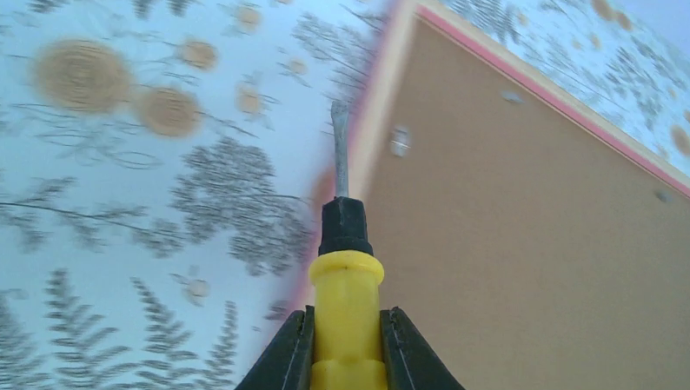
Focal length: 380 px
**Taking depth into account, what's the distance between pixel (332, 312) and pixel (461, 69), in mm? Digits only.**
247

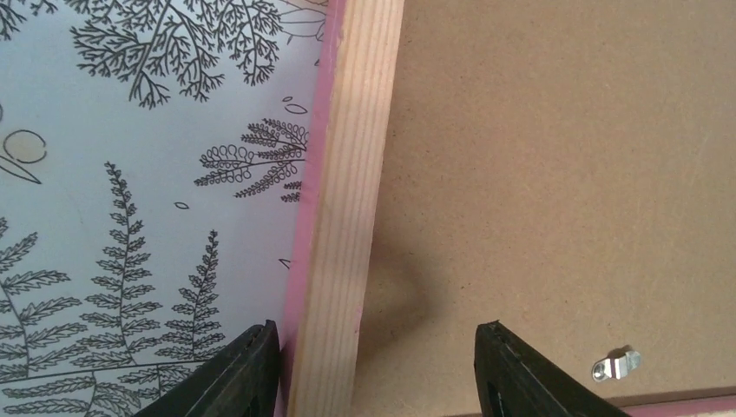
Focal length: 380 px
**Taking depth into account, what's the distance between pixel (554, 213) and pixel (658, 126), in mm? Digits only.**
68

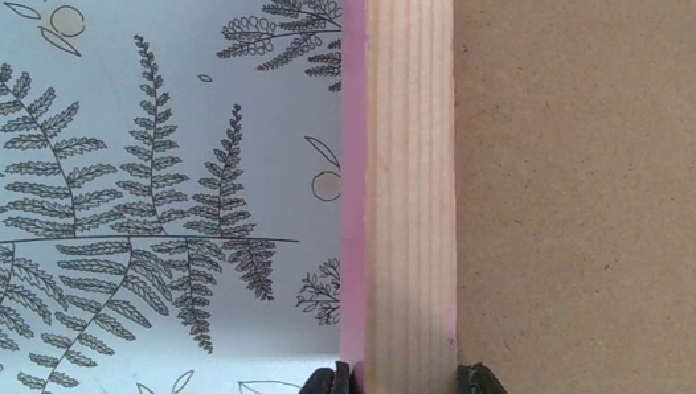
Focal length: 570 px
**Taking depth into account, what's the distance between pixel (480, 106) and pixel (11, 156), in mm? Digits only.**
109

